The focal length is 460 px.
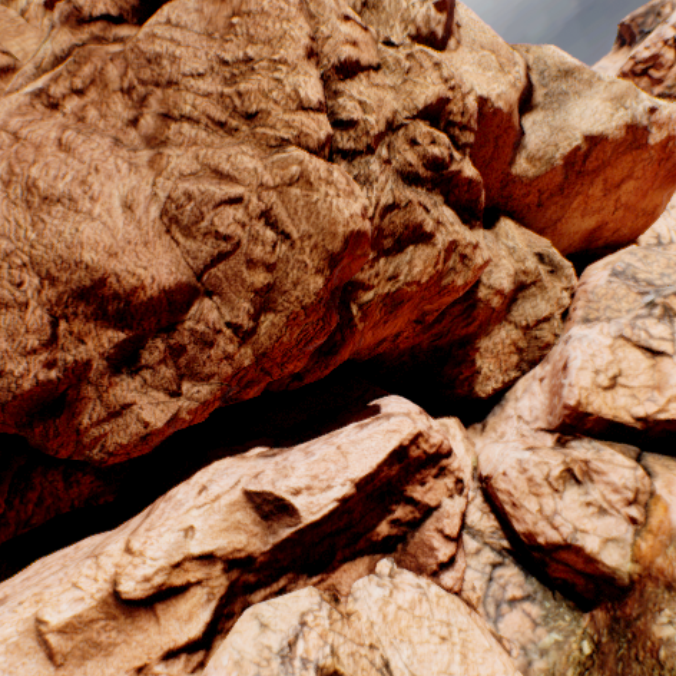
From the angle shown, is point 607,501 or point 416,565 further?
point 416,565

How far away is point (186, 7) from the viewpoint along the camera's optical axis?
9867mm

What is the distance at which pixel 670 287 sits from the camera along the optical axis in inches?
493

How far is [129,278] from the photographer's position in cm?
843

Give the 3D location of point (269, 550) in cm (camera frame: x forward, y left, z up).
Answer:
(947, 143, -452)

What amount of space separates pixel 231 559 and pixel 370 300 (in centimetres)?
650

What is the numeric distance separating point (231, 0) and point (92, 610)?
39.3ft

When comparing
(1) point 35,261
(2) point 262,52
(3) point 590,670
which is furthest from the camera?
(3) point 590,670

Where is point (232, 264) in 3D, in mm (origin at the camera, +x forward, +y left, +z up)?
(8831, 1984, 1368)

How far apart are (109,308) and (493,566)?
11.9 metres

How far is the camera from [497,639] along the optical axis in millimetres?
11389

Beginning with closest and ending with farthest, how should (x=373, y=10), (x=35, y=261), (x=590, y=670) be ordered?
(x=35, y=261) → (x=590, y=670) → (x=373, y=10)

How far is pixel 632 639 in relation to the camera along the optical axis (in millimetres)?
9386

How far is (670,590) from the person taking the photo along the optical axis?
904 cm

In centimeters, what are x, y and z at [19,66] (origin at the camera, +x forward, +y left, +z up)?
(1253, 826, 700)

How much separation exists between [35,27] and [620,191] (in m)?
18.2

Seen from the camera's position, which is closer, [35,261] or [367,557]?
[35,261]

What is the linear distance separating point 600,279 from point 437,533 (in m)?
9.14

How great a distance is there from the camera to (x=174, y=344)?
922cm

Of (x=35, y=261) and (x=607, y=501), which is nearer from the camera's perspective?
(x=35, y=261)

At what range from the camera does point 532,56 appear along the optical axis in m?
14.1

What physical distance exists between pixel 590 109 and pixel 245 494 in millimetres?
14269

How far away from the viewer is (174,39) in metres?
9.42
